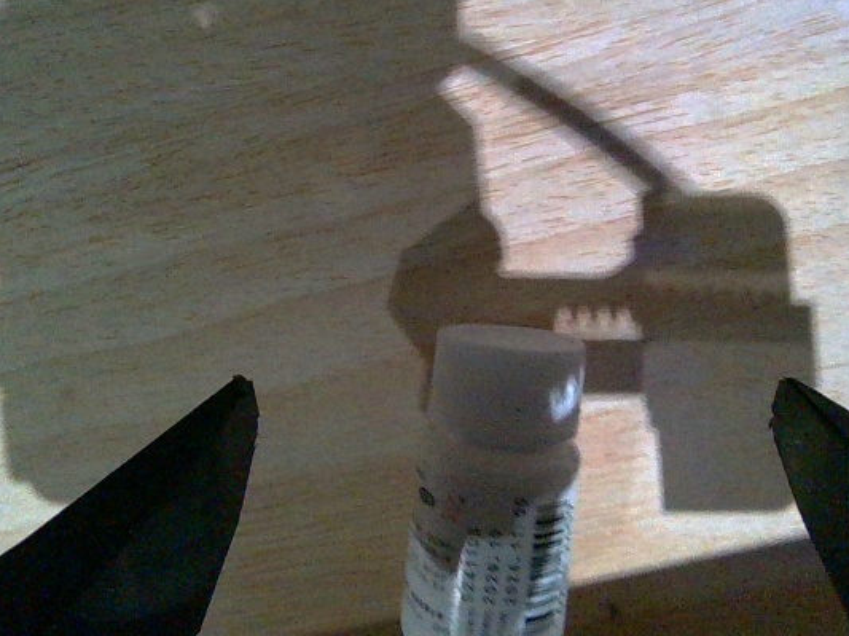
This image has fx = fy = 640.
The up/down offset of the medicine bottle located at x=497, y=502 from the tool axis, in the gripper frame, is 0.013 meters down.
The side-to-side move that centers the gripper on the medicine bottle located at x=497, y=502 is 0.002 meters to the left.
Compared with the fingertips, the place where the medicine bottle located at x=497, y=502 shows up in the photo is lower.
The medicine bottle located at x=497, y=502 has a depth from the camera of 0.099 meters.
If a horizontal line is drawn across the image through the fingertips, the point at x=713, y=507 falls below it.
